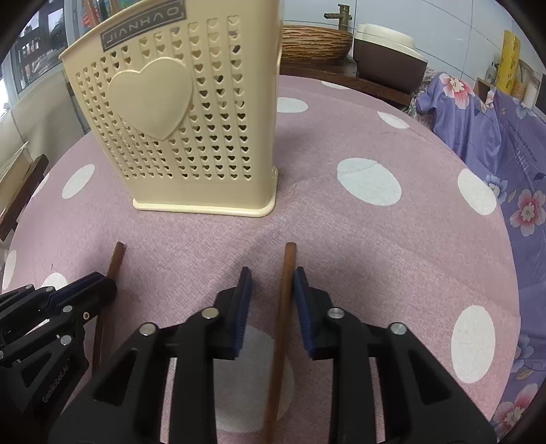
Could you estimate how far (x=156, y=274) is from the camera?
0.130m

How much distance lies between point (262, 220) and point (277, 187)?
3.8 centimetres

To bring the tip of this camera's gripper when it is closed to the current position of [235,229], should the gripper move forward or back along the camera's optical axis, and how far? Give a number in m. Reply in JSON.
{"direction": "forward", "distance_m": 0.025}

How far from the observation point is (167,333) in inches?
2.72

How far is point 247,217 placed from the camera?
161 millimetres

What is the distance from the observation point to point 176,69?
7.3 centimetres

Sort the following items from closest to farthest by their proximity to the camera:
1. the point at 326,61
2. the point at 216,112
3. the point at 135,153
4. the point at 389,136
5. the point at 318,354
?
1. the point at 318,354
2. the point at 216,112
3. the point at 135,153
4. the point at 389,136
5. the point at 326,61

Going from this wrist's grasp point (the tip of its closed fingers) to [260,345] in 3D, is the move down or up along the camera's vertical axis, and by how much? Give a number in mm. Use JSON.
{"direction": "down", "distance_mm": 34}

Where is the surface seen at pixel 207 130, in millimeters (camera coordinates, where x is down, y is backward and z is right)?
(-50, -105, -36)

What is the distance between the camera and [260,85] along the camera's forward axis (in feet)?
0.273

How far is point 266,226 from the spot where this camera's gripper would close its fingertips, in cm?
4.2

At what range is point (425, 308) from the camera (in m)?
0.111

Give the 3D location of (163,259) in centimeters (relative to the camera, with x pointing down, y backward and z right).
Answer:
(2.8, -13.8, -8.0)

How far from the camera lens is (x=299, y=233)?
152mm

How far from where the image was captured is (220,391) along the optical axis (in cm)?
8.6

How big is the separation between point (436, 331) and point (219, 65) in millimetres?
206

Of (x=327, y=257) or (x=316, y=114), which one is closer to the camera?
(x=327, y=257)

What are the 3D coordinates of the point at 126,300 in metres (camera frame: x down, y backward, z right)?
(0.057, -0.116, -0.104)

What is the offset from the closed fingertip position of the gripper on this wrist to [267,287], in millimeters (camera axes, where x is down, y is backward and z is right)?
(5, 2, -4)

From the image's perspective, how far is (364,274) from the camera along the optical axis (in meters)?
0.131

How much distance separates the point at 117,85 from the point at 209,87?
5.7cm

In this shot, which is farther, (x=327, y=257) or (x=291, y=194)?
(x=291, y=194)

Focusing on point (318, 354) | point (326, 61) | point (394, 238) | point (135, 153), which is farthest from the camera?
point (326, 61)

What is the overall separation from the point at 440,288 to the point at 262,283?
5.43 inches

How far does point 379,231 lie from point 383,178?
0.072 metres

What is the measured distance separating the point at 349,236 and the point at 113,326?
0.187m

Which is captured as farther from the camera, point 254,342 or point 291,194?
point 291,194
